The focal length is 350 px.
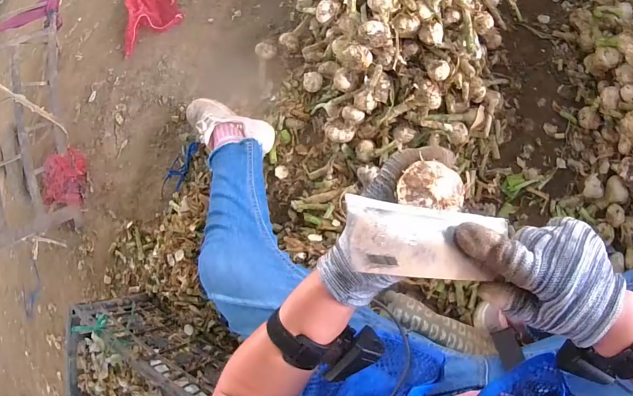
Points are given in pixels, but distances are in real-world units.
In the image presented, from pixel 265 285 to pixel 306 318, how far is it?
0.21 metres

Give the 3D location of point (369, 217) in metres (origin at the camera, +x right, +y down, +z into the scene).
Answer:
(0.034, 0.012, 0.222)

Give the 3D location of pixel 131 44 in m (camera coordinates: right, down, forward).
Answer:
(-0.673, -0.526, 1.030)

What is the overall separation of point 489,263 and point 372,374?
0.26 m

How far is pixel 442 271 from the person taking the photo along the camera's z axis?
0.22m

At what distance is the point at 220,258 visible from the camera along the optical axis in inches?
19.75

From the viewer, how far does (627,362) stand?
0.17 metres

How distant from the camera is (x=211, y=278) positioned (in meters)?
0.49

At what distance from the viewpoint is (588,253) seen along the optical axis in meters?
0.20

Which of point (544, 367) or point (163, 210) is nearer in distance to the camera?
point (544, 367)

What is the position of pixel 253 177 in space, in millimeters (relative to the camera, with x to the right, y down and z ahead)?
(-121, -39, 665)

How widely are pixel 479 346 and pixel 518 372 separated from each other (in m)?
0.15

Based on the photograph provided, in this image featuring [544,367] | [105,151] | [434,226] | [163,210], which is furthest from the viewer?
[105,151]

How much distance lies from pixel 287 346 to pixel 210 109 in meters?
0.65

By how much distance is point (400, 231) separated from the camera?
0.22m

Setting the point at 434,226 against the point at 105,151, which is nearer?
the point at 434,226

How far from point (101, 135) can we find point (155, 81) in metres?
0.30

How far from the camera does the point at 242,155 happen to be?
69.6 cm

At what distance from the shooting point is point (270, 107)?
818mm

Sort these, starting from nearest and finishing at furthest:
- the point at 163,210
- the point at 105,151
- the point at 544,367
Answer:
the point at 544,367
the point at 163,210
the point at 105,151

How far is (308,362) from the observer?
11.40 inches

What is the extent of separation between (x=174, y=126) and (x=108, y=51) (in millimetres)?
545

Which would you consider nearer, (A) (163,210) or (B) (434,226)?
(B) (434,226)
